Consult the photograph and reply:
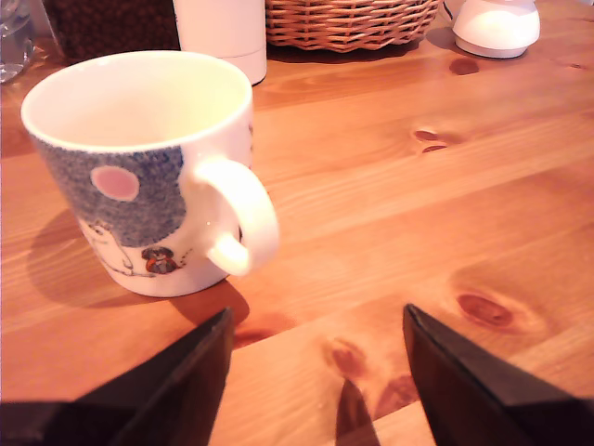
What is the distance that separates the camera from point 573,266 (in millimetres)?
203

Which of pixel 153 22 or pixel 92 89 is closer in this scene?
pixel 92 89

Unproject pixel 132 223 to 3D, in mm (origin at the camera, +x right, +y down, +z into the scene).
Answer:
(-57, 0, 148)

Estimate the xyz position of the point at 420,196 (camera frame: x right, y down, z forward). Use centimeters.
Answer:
(7.1, -1.5, 24.0)

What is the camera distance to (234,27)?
0.293 m

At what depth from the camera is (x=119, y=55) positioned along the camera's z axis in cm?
17.3

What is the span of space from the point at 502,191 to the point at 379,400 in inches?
6.04

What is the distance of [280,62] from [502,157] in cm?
20.7

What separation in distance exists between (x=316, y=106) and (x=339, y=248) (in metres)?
0.150

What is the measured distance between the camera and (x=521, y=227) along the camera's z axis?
0.223 meters

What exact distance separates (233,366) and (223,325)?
0.049m

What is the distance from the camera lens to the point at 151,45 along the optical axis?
366 mm

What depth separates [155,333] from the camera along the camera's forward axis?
170 mm

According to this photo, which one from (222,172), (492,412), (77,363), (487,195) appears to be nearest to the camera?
(492,412)

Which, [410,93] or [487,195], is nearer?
[487,195]

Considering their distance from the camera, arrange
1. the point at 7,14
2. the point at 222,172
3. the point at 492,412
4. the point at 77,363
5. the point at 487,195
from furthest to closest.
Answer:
the point at 7,14 → the point at 487,195 → the point at 77,363 → the point at 222,172 → the point at 492,412

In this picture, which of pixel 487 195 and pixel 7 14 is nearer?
pixel 487 195

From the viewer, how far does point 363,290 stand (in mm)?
189

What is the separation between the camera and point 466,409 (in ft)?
0.294

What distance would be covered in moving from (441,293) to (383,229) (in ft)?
0.148

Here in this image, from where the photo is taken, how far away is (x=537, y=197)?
242 millimetres

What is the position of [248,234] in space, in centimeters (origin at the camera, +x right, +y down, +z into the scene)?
(-1.5, 0.4, 13.4)

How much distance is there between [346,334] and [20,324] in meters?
0.132
